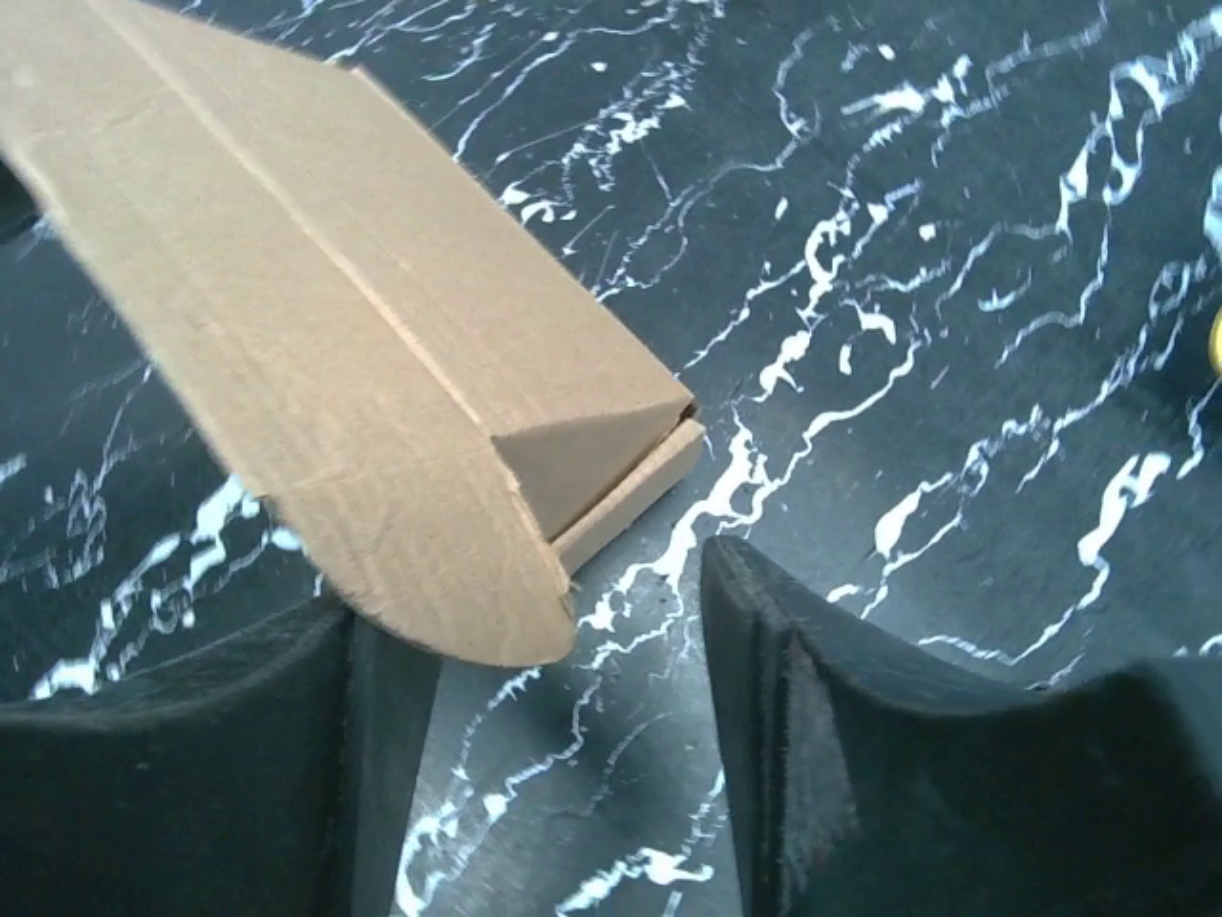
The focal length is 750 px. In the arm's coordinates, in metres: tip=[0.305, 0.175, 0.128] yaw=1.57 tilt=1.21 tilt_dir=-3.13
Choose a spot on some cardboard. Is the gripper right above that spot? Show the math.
Cardboard: pixel (371, 342)
Going straight down, the gripper lands at: (590, 621)
Gap right in the image ≈ -0.035 m
Gap up in the image ≈ 0.032 m
Image right, in the arm's axes = (cos(yaw), sin(yaw)) = (cos(1.57), sin(1.57)) = (0.001, 1.000)
Image up, in the arm's axes = (-sin(yaw), cos(yaw)) = (-1.000, 0.001)
Move = gap right * image right + gap up * image up = -0.035 * (0.001, 1.000) + 0.032 * (-1.000, 0.001) = (-0.032, -0.035) m
Goal = tip + move = (0.305, 0.175) + (-0.032, -0.035) = (0.273, 0.140) m
Length of the move = sqrt((-0.032)^2 + (-0.035)^2) = 0.047 m
Lined up (within 0.02 m)? 0.047 >= 0.02, so no
